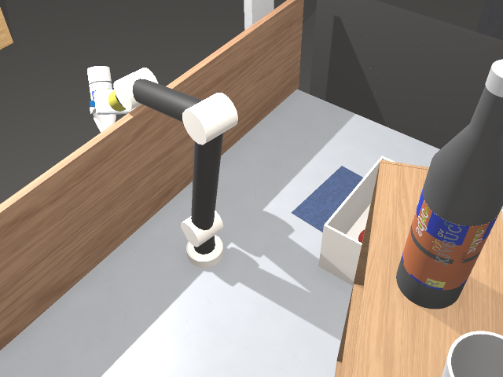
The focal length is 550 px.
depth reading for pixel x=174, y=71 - 3.44 meters
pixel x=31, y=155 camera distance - 2.92 meters
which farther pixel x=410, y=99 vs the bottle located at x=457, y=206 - Pixel x=410, y=99
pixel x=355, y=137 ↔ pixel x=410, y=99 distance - 0.25 meters
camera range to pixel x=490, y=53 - 1.60 meters
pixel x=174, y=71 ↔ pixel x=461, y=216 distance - 3.10 meters
